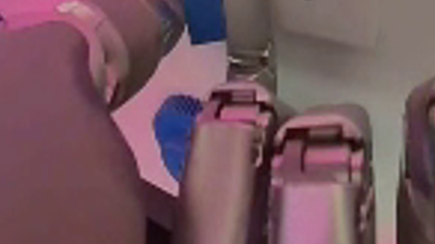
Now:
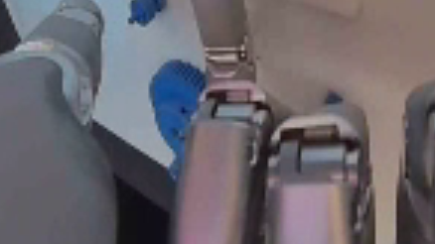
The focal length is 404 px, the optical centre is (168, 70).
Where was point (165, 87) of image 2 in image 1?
[168, 123]
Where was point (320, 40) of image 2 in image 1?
[333, 70]
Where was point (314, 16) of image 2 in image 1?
[326, 46]
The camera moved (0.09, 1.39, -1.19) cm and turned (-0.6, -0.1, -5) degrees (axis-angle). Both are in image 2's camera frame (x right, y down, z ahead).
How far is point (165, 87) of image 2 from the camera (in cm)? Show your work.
Match in image 1: (168, 123)
Lens distortion: too large to triangulate
Depth ≈ 23.2 cm
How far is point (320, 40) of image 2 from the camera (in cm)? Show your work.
Match in image 1: (333, 70)
Lens distortion: too large to triangulate
Depth ≈ 15.9 cm
